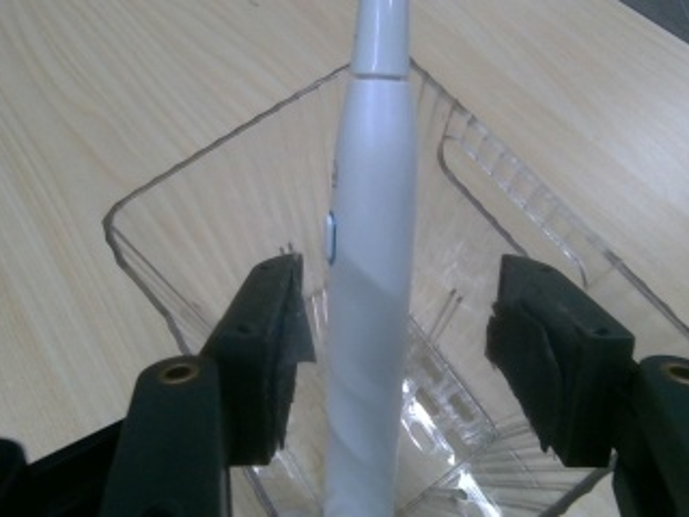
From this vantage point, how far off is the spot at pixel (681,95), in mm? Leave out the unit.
277
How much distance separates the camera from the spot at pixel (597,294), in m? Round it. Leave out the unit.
0.22
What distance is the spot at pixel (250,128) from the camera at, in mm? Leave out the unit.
117
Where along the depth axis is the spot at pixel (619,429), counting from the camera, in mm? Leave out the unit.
69
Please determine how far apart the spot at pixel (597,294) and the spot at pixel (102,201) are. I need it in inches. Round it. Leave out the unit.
10
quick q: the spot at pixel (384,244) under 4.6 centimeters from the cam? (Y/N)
N
